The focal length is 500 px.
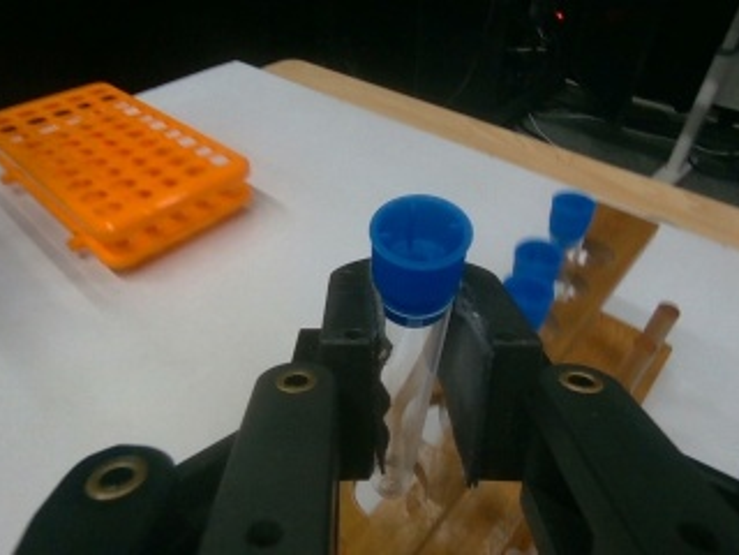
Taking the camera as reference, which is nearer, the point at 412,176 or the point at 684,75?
the point at 412,176

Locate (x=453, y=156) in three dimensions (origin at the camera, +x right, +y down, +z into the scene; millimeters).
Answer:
(79, -115, 477)

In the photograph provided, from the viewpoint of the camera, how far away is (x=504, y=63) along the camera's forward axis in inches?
64.10

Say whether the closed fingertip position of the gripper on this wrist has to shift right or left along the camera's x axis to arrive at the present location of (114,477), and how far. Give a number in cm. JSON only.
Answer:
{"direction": "left", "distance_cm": 3.5}

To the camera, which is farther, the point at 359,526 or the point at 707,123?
the point at 707,123

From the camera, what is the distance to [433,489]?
8.84 inches

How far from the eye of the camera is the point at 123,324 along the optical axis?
317mm

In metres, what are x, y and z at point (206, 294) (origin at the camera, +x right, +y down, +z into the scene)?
(-0.110, 0.012, 0.338)

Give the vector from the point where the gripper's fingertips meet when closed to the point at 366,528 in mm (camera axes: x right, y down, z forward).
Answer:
(-8, 100, 100)

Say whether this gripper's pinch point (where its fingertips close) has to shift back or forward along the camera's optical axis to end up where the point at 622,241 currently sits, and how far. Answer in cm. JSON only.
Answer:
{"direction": "forward", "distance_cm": 13.1}

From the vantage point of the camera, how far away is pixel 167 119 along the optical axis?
1.413ft

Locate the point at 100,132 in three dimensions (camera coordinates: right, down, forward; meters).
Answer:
(-0.227, -0.122, 0.417)

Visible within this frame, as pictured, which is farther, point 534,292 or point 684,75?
point 684,75

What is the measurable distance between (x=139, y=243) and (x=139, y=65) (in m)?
1.057

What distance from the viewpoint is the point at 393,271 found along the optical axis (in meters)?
0.068

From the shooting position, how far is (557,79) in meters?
1.991

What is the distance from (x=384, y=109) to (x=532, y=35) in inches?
58.25

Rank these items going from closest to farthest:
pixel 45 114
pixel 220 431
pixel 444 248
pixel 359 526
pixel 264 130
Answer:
pixel 444 248, pixel 359 526, pixel 220 431, pixel 45 114, pixel 264 130

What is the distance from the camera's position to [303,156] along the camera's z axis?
0.479 m

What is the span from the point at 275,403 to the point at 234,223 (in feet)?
1.168

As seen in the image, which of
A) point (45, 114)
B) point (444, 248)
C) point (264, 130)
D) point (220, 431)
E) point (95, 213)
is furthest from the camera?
point (264, 130)

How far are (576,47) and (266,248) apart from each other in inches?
76.51

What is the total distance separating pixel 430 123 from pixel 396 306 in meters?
0.535

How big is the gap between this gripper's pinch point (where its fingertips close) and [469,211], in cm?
31.3

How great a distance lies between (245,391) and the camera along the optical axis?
280 mm

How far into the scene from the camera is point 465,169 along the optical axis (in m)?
0.457

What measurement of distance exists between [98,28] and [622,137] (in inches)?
65.76
